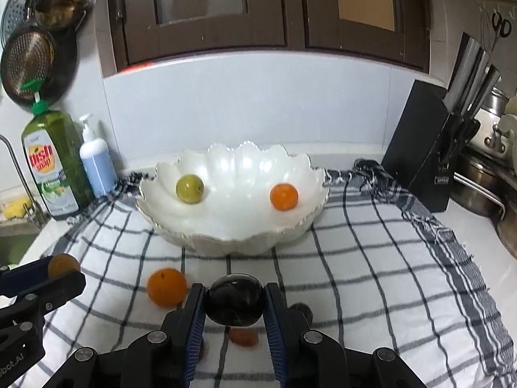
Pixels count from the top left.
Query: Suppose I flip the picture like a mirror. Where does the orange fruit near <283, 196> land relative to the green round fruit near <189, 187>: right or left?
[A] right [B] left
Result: [B] left
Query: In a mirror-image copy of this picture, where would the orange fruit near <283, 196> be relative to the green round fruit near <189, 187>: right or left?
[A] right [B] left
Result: [B] left
